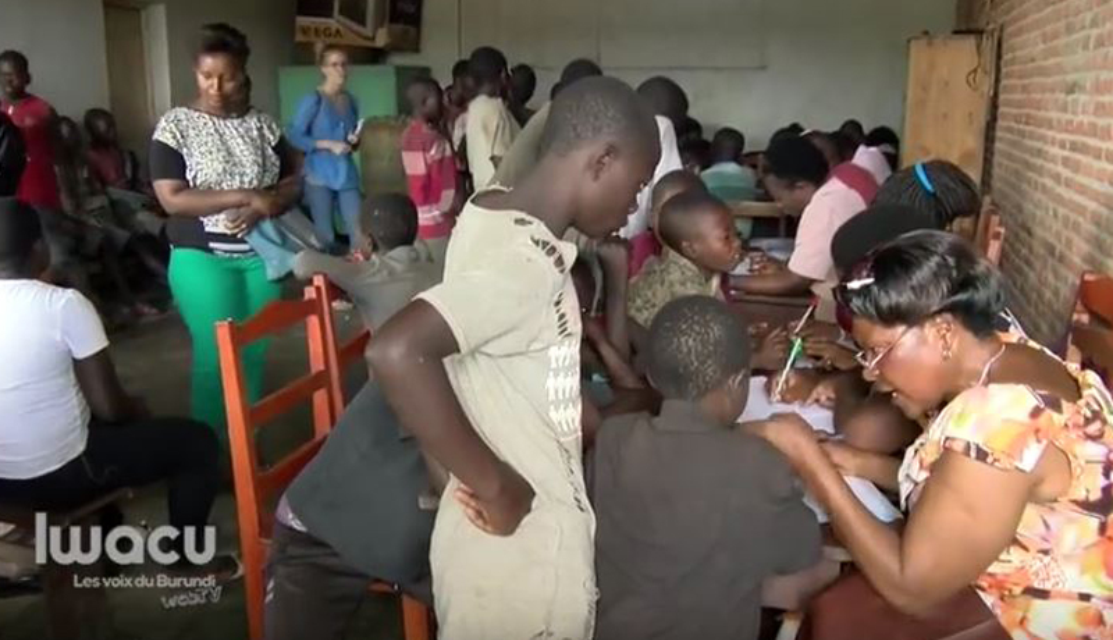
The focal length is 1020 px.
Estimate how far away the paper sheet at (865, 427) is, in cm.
209.2
